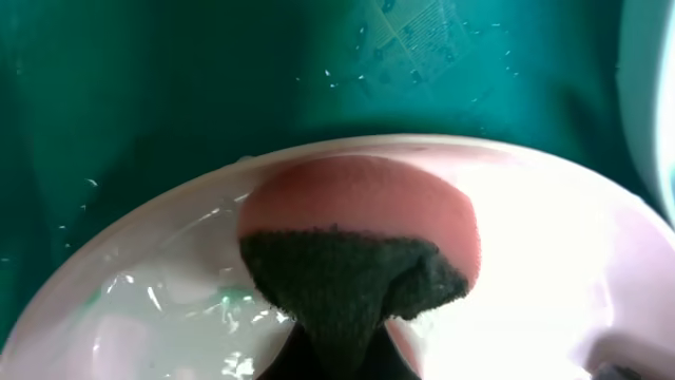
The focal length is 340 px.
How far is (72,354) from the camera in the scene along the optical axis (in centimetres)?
9.0

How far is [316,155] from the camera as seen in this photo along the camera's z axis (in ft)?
0.253

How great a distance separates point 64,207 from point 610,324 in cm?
15.0

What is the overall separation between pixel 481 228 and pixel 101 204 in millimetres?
92

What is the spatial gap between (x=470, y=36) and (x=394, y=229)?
0.043 m

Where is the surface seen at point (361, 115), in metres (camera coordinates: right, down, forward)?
(0.005, -0.016, 0.075)

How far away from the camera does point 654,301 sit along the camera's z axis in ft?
0.292

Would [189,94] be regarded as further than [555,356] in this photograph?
No

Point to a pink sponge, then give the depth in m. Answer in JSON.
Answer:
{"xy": [359, 211], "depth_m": 0.073}

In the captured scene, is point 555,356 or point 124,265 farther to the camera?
point 555,356

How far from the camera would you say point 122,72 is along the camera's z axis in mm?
68

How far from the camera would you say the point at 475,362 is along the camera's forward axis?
0.114 metres

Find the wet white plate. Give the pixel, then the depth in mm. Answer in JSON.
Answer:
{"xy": [548, 276], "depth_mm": 98}

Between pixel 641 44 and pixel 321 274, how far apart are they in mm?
80

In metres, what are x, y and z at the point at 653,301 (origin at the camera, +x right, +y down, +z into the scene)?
(0.083, 0.029, 0.089)

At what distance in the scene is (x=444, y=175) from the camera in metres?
0.081

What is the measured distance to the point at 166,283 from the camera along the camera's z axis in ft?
0.284

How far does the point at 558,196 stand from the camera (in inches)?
3.27
